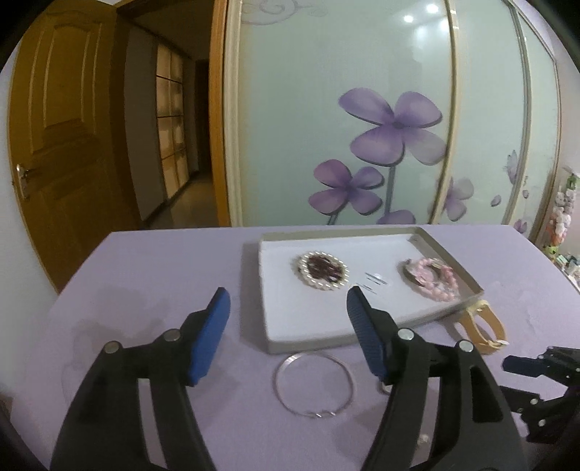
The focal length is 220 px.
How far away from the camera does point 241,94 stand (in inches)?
21.62

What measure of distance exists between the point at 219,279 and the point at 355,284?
0.591ft

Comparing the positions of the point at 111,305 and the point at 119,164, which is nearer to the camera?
the point at 111,305

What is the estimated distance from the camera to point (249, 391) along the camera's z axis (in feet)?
0.522

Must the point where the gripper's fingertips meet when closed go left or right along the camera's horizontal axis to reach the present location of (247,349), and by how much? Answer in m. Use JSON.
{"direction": "left", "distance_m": 0.040}

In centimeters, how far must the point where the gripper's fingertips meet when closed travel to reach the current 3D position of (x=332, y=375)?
11.1

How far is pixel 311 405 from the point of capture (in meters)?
0.148

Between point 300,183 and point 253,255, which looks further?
point 300,183

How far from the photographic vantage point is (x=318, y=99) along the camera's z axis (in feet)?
1.894

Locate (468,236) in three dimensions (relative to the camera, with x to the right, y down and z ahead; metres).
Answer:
(0.425, 0.001, 0.403)

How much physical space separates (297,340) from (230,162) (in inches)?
23.06

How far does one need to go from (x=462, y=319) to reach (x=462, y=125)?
88.2 cm

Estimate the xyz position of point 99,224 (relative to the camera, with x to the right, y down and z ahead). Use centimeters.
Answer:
(-118.2, -7.2, 102.0)

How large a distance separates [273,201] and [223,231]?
1.222 feet

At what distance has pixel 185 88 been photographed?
2551 millimetres

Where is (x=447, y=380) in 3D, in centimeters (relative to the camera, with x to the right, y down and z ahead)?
(5.9, 5.4, 5.3)

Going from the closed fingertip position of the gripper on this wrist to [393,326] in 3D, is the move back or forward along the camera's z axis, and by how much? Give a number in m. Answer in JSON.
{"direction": "back", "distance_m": 0.052}

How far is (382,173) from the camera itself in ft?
2.357

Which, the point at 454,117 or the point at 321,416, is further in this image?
the point at 454,117

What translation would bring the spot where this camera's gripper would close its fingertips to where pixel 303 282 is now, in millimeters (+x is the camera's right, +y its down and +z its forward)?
(19, 25, 154)

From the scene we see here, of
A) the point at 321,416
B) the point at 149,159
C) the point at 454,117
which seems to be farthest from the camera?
the point at 149,159

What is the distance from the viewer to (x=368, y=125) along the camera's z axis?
2.054ft

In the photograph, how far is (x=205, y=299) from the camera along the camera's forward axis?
252 mm

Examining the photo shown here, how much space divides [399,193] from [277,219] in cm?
47.2

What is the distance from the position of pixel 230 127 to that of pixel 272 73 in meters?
0.209

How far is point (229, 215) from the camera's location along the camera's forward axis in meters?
0.726

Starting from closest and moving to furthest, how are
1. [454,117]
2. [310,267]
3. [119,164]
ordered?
1. [310,267]
2. [454,117]
3. [119,164]
